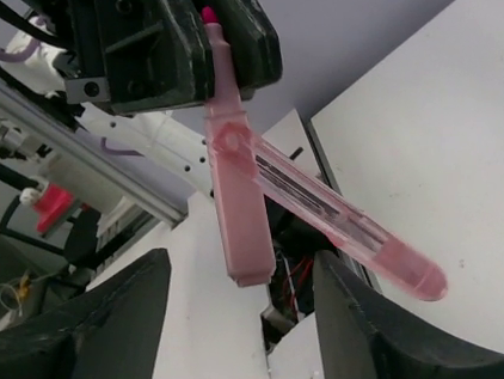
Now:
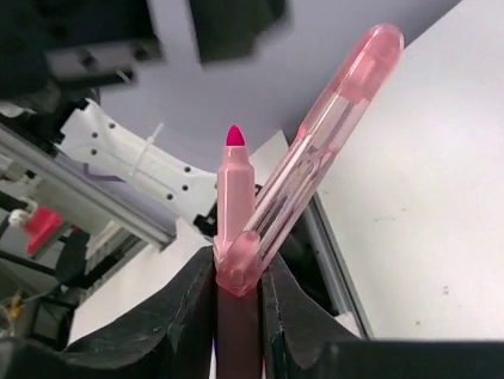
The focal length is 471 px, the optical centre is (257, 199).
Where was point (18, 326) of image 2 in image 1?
[26, 306]
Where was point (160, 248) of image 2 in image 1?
[172, 225]
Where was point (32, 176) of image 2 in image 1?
[46, 152]
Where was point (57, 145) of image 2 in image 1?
[77, 118]
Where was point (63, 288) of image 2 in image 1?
[71, 269]
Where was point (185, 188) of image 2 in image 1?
[202, 160]
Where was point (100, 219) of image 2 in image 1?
[113, 196]
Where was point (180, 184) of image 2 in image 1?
[198, 156]
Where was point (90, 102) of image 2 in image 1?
hidden
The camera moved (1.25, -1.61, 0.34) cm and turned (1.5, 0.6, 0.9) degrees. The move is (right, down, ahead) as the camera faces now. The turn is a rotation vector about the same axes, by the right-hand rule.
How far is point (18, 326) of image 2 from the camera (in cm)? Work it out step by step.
Same point in image 1: (26, 306)
Lens distortion: small
Without the rotation = (26, 306) rotated by (-1.5, -0.6, -0.9) degrees = (20, 323)
Shift in y = 323 - 326 = -3 px, too small to triangulate
Estimated depth ≈ 239.1 cm
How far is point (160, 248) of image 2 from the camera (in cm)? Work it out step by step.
Same point in image 1: (172, 225)
Lens distortion: small
Without the rotation = (172, 225) rotated by (-1.5, -0.6, -0.9) degrees = (167, 239)
Shift in y = 239 - 248 = -9 px, too small to triangulate
Estimated depth ≈ 88.0 cm
